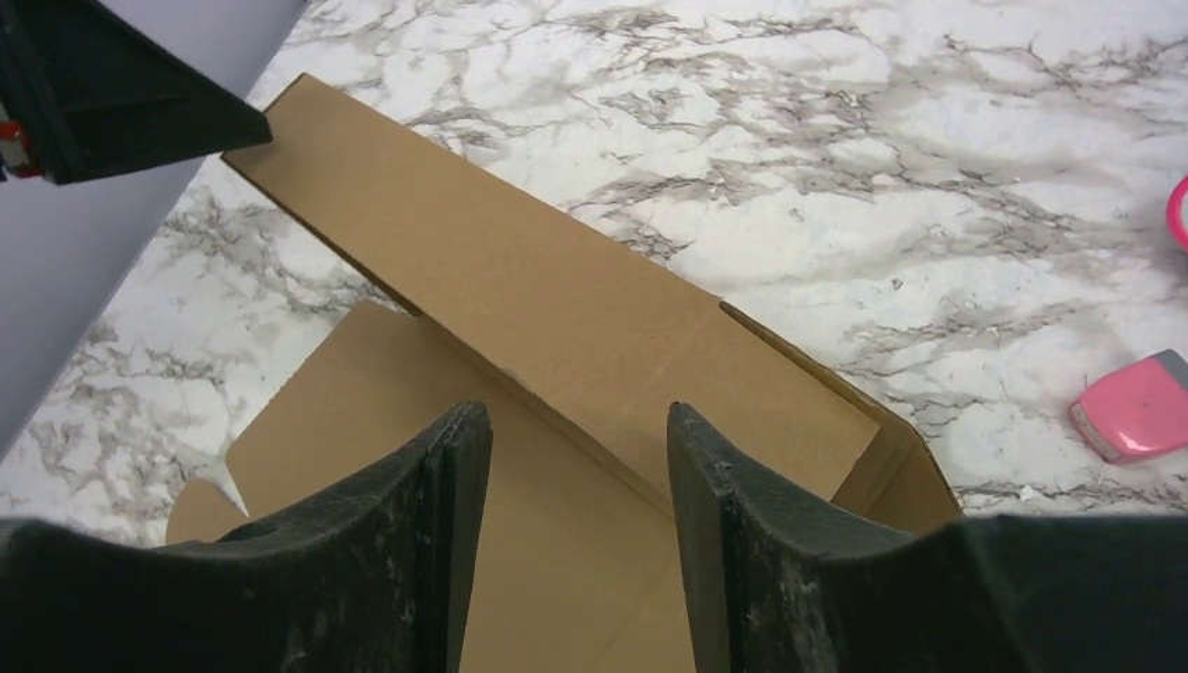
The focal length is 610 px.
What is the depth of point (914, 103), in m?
0.418
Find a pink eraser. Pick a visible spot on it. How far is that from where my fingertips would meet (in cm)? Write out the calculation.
Where the fingertips would meet: at (576, 417), depth ≈ 14.9 cm
Pink eraser: at (1128, 412), depth ≈ 29.3 cm
Ahead = object depth - fingertip depth = 29.3 - 14.9 = 14.4 cm
Right of the fingertips ≈ 26.4 cm
Down from the fingertips ≈ 1.7 cm
Total distance = √(ahead² + right² + down²) = √(14.4² + 26.4² + 1.7²) = 30.1 cm
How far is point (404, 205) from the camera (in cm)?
24.6
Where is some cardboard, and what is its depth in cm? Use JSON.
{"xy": [558, 330], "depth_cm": 20.4}
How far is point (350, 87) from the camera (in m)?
0.591
